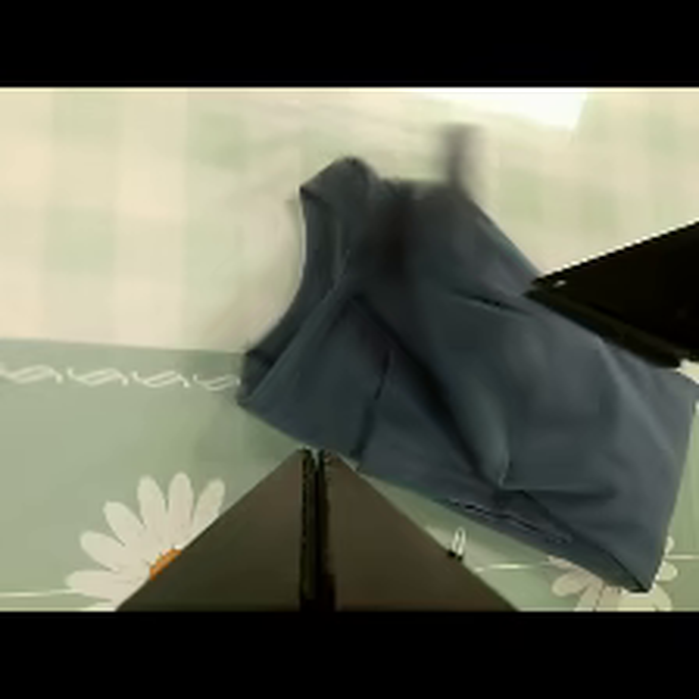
Input: Estimate the distance from the camera to the surface at (276, 319). Give it in cm.
Output: 45.4 cm
Input: Which is the more faraway one, the surface at (369, 188) or the surface at (132, 500)?
Output: the surface at (369, 188)
Input: Which is closer to the camera if you compare the surface at (507, 210) and the surface at (269, 394)?
Output: the surface at (269, 394)
Input: Camera distance of the surface at (416, 185) in cm?
Output: 51.5 cm
Input: Quick check: how far is the surface at (475, 391) from the surface at (132, 500) in cm?
Output: 22.6 cm
Input: Measure the straight-line distance from the surface at (269, 394) to the surface at (507, 210). Give it in cm.
Output: 23.4 cm
Input: Find the depth of the surface at (475, 391). Give it in cm.
Output: 48.9 cm
